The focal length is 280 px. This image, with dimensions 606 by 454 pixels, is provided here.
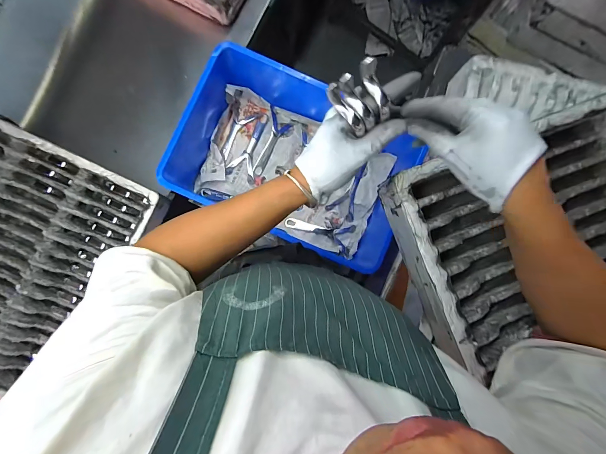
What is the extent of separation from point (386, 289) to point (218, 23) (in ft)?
2.660

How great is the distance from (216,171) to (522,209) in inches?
26.50

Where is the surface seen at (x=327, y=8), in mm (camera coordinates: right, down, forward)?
(114, -999, 1297)

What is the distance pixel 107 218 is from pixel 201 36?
21.96 inches

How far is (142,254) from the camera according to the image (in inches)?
10.93

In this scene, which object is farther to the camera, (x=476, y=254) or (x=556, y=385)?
(x=476, y=254)

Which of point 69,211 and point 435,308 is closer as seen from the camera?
point 435,308

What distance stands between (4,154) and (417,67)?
1553mm

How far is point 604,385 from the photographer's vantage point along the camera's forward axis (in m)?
0.240

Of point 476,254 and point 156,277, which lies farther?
point 476,254

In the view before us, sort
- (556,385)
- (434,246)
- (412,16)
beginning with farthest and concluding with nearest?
(412,16) > (434,246) > (556,385)

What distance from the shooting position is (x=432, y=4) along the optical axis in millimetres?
1370

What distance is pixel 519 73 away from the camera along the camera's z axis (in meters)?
0.493

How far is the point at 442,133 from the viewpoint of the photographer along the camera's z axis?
0.860 feet

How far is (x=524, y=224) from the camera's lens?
0.844ft

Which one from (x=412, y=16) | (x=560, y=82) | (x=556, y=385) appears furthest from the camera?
(x=412, y=16)

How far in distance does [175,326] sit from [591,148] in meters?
0.618

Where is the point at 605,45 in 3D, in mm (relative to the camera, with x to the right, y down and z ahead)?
(950, -572, 891)

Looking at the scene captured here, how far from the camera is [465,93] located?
1.637 feet

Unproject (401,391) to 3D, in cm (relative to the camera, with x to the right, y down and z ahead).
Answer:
(7.8, 13.1, 22.6)

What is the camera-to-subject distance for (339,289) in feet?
1.060

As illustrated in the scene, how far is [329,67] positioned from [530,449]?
1.521m

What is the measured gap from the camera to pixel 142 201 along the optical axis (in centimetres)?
69.7
